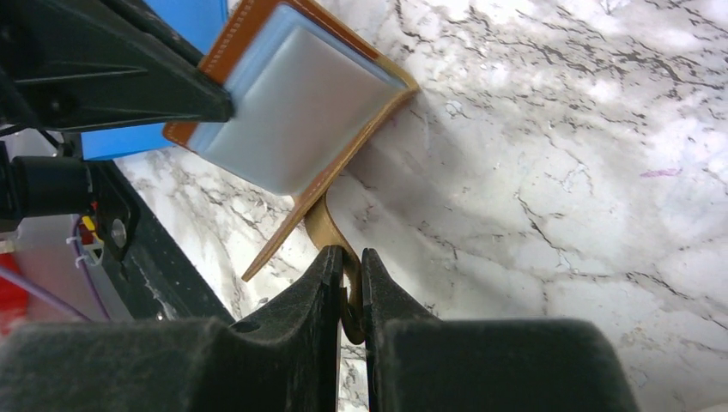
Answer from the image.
forward reach from the fingertips to the card holder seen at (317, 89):
6.5 cm
